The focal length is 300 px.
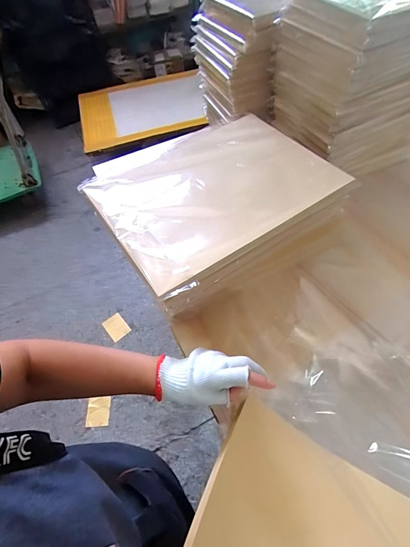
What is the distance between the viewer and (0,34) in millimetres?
2042

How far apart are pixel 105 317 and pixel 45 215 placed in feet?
2.83

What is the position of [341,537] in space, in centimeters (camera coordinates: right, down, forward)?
(17.0, 32.9, 37.5)

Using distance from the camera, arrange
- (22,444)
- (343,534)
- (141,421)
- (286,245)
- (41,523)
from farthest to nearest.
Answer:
(141,421), (286,245), (343,534), (22,444), (41,523)

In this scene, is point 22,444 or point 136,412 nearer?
point 22,444

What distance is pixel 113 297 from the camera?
158.5cm

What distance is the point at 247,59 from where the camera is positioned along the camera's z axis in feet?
2.25

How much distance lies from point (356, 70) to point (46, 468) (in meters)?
0.70

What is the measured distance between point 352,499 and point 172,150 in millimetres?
667

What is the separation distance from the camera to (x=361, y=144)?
0.71m

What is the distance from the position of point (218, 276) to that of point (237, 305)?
9.3cm

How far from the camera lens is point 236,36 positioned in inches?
26.64

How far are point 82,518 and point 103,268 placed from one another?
5.093 feet

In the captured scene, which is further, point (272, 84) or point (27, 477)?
point (272, 84)

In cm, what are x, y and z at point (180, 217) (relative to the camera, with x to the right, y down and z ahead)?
(-4.5, -10.3, 55.3)

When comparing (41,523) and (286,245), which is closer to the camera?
(41,523)

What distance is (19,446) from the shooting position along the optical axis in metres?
0.23

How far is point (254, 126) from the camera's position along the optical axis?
655mm

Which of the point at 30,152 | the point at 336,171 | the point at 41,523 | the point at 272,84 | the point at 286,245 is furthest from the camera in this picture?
the point at 30,152

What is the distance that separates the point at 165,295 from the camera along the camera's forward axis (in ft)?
1.44

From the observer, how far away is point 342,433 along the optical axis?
0.47m

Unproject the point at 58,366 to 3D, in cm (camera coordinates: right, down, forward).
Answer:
(-18.6, 11.8, 38.1)

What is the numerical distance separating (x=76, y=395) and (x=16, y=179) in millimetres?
1889
